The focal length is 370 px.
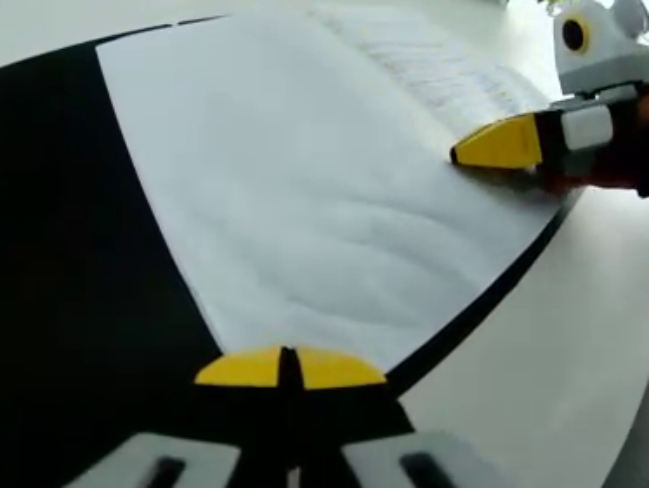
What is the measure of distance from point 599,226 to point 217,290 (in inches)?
10.70

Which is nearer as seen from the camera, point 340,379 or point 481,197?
point 340,379

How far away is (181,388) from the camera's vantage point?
11.3 cm

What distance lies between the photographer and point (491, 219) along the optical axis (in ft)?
0.611

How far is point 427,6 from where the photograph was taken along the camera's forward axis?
45.5 centimetres

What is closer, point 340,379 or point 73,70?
point 340,379

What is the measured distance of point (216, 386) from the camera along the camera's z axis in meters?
0.086

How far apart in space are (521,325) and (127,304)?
0.177 metres

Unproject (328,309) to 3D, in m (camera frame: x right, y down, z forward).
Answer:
(0.002, 0.026, 0.142)

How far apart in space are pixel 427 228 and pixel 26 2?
0.491m

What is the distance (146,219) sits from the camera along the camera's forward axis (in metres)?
0.147

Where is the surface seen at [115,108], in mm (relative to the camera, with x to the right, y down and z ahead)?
(-124, -77, 181)

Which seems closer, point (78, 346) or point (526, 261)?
point (78, 346)

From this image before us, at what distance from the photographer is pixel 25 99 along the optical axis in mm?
168

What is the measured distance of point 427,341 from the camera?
14.6 centimetres

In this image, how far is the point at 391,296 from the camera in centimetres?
15.1

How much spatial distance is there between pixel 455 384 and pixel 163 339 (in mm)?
115

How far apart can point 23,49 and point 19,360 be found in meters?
0.272

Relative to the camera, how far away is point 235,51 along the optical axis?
0.238 meters

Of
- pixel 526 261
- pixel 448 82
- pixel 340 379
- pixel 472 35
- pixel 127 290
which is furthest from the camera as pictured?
pixel 472 35

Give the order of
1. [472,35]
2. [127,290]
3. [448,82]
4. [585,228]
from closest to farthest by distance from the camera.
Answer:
[127,290]
[585,228]
[448,82]
[472,35]

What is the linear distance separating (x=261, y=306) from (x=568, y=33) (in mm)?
260

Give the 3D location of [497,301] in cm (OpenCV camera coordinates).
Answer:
(8.5, 3.1, 16.6)
